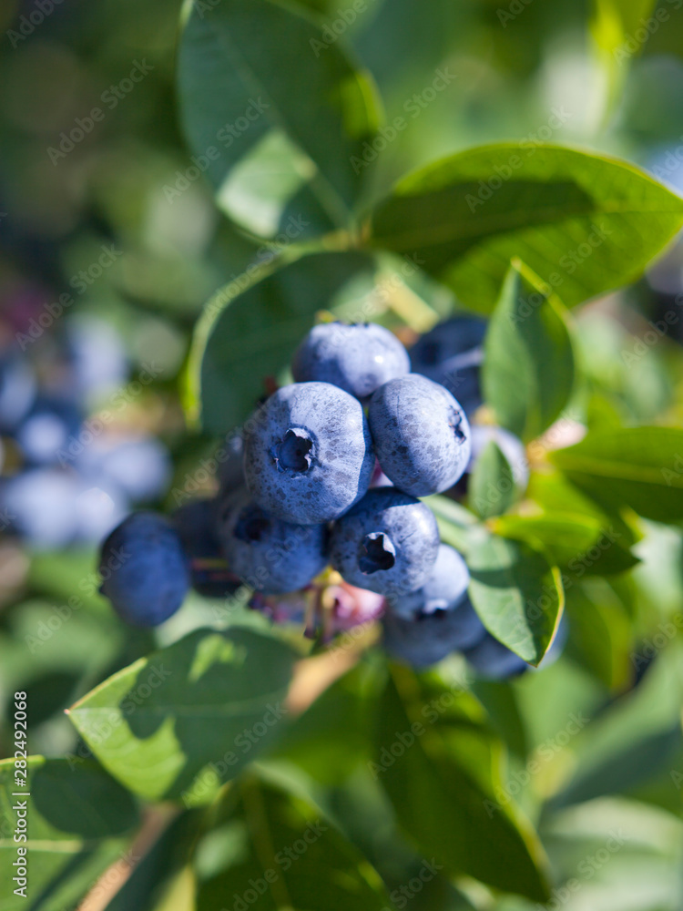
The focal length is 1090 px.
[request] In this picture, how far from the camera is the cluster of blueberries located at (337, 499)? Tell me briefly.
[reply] Maybe 11.3 cm.
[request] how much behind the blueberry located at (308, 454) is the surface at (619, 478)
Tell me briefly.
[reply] I'd say 2.4 cm.
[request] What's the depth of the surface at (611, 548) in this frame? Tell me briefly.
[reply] Close to 12.9 cm.
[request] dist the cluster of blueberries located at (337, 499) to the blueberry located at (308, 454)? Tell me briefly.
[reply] Around 0.6 cm, point to point.
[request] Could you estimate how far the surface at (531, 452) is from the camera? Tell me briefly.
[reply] The camera is 14.4 cm from the surface at (531, 452).
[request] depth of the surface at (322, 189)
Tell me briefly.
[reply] Around 15.0 cm.
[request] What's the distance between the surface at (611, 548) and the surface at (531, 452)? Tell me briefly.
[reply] ~2.0 cm
